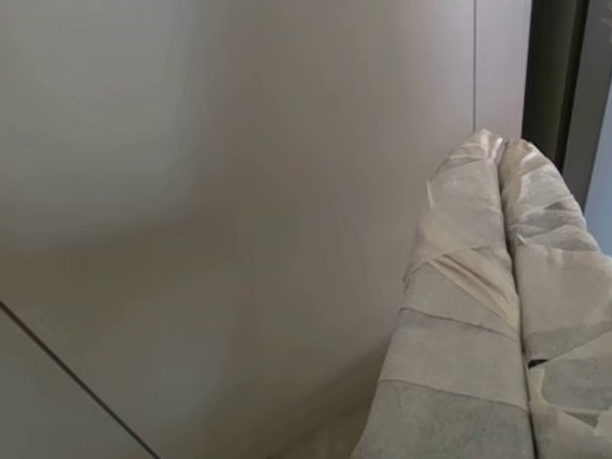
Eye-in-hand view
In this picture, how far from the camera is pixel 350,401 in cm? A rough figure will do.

around 107 cm

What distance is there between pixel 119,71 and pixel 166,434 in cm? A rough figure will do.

around 51 cm

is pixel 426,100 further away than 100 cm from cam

nope

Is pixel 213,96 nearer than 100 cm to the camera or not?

yep

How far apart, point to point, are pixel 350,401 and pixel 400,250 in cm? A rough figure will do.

around 33 cm

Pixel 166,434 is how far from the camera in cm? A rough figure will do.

around 87 cm

